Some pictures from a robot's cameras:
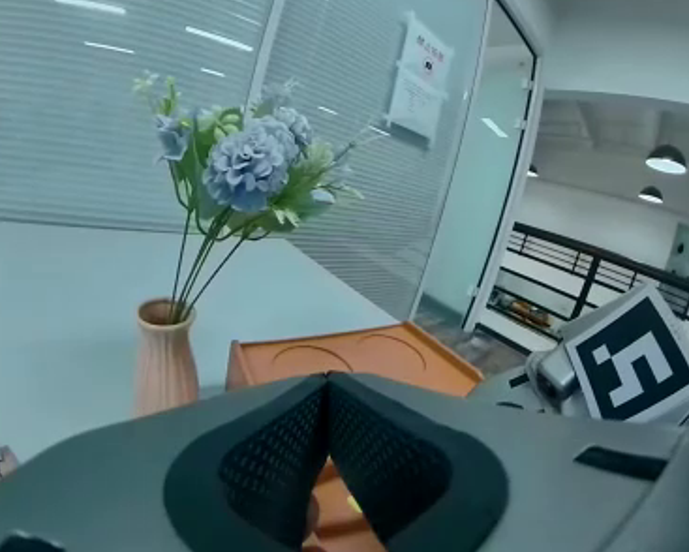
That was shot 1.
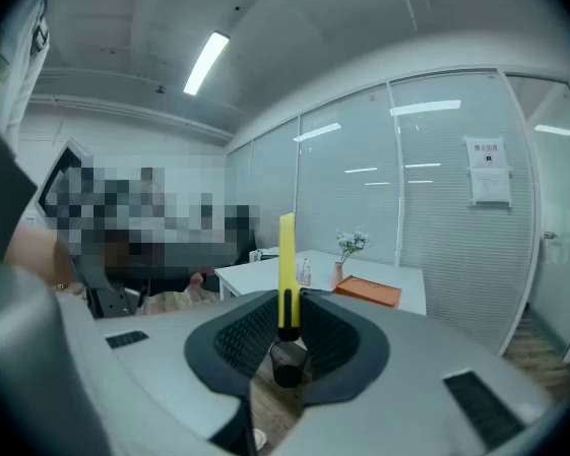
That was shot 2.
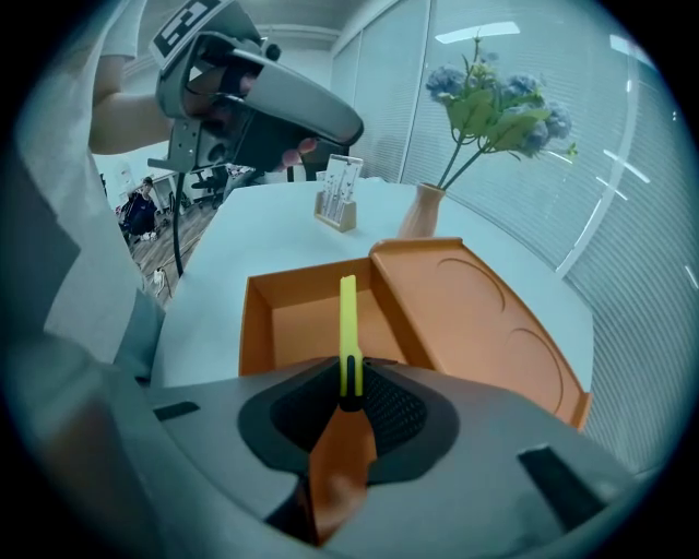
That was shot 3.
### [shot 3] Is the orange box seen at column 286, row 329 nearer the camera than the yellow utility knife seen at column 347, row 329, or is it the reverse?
The yellow utility knife

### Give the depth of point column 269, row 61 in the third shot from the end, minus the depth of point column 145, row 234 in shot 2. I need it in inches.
22.7 inches

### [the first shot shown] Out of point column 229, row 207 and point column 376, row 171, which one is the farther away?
Point column 376, row 171

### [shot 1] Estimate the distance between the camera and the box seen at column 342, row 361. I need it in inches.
12.0 inches

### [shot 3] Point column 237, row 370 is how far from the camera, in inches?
5.2 inches

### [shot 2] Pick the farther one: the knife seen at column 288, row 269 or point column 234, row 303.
The knife seen at column 288, row 269

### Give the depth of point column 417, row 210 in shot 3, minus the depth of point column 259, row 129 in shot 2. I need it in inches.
-85.9 inches

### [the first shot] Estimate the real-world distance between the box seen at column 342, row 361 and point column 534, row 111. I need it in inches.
100.9 inches

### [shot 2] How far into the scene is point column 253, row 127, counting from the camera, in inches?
99.8 inches

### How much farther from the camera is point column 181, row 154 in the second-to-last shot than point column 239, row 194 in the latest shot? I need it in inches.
96.4 inches

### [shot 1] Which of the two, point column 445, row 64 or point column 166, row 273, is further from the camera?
Point column 445, row 64

